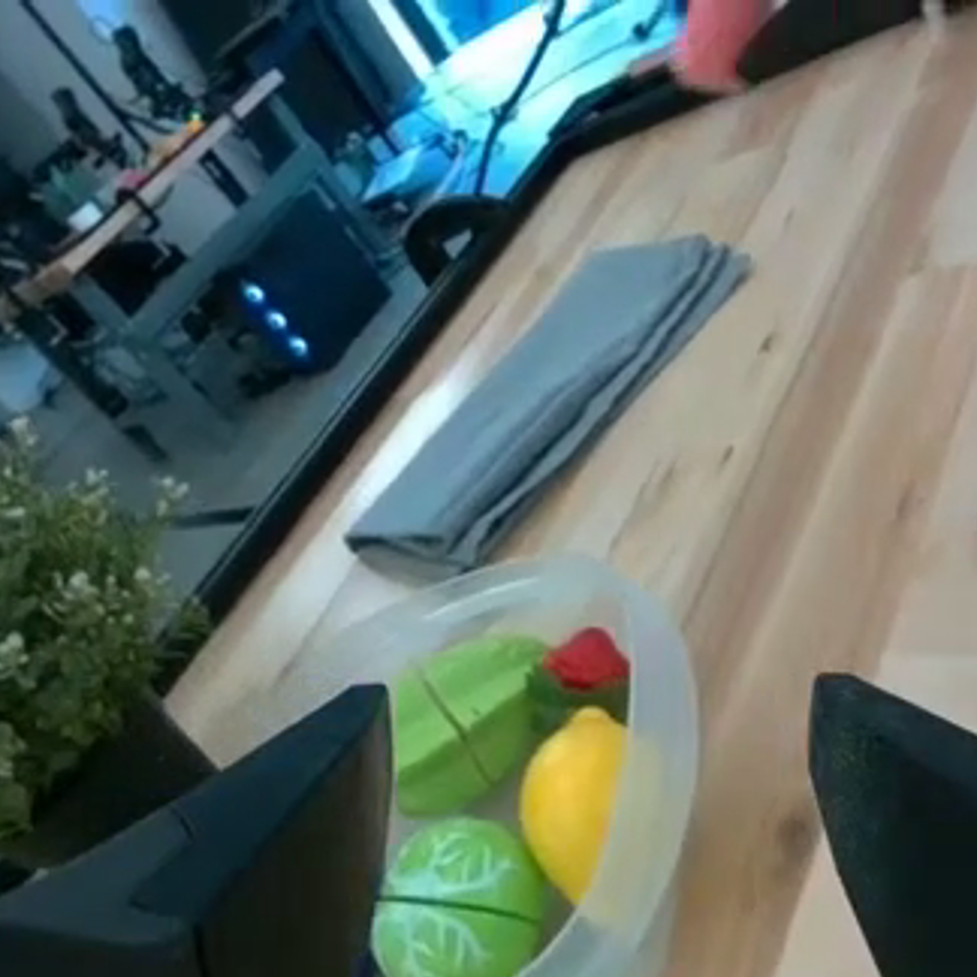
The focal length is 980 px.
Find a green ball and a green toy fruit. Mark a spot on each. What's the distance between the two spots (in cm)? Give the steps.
Green ball: pixel (465, 894), depth ≈ 26.3 cm
Green toy fruit: pixel (465, 713), depth ≈ 32.3 cm
Difference across the image ≈ 3.9 cm
Depth difference = 32.3 − 26.3 = 6.0 cm
Straight-line distance = √(difference across the image² + depth difference²) = √(3.9² + 6.0²) = 7.2 cm
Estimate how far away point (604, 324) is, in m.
0.534
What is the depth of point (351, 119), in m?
4.086
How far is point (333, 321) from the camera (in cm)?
364.4
